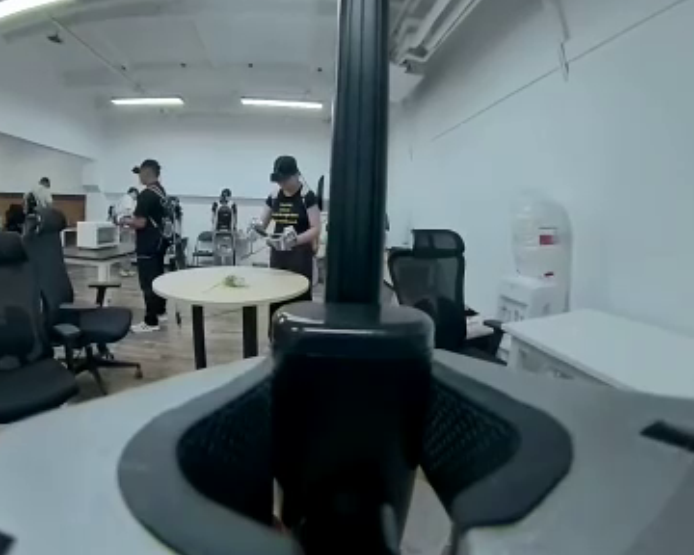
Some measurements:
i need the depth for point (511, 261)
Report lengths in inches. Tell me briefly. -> Measured from the camera, point (511, 261) is 80.5 inches away.
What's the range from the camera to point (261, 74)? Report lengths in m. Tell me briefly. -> The distance between the lens and point (261, 74) is 3.712 meters.
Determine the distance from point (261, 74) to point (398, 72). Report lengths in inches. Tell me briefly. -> The distance from point (261, 74) to point (398, 72) is 93.4 inches.
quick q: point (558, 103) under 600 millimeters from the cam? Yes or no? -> No
